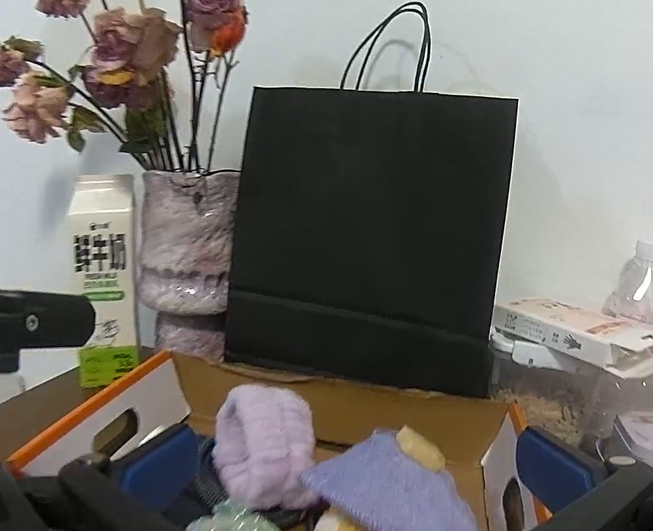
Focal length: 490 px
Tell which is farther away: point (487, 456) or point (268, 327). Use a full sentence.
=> Seen from the camera, of point (487, 456) and point (268, 327) the further one is point (268, 327).
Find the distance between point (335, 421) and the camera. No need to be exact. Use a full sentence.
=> From where the picture was taken, point (335, 421) is about 425 millimeters away.
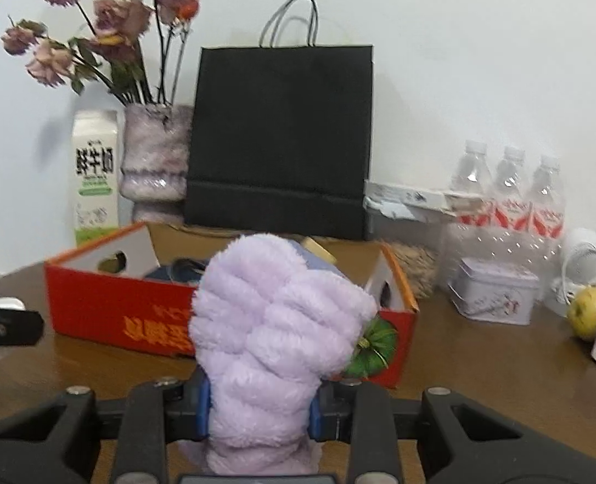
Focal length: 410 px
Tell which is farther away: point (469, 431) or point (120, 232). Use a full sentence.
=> Seen from the camera, of point (469, 431) and point (120, 232) the further one is point (120, 232).
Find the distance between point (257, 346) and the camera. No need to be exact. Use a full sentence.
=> From where the picture was taken, point (257, 346) is about 107 millimeters away.
